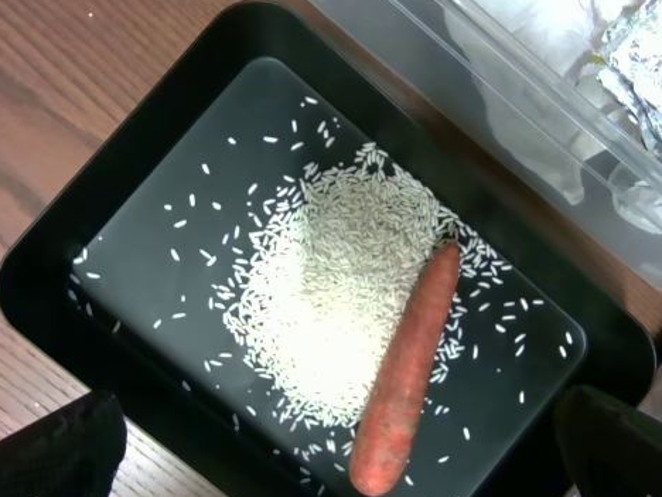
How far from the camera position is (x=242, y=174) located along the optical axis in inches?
9.56

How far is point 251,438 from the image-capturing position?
0.245m

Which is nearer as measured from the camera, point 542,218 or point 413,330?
point 413,330

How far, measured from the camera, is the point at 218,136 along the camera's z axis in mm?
242

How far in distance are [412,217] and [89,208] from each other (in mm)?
163

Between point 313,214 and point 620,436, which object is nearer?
point 620,436

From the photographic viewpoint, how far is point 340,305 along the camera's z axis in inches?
9.59

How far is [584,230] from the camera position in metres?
0.256

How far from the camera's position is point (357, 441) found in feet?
0.757

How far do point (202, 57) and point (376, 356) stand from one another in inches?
6.70

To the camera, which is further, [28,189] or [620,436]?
[28,189]

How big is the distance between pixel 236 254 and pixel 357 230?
0.065 m

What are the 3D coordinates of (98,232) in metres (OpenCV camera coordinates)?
(-0.121, -0.008, 0.239)

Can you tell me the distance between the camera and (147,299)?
241mm

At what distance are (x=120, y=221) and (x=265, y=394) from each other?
0.118 meters

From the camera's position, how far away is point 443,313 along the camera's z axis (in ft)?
0.757

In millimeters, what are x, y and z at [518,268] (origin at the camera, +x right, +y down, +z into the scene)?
(104, 11, 253)

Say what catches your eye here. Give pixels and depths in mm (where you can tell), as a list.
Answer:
- black tray (166, 164): 240 mm
- carrot (408, 366): 225 mm
- clear box (518, 123)
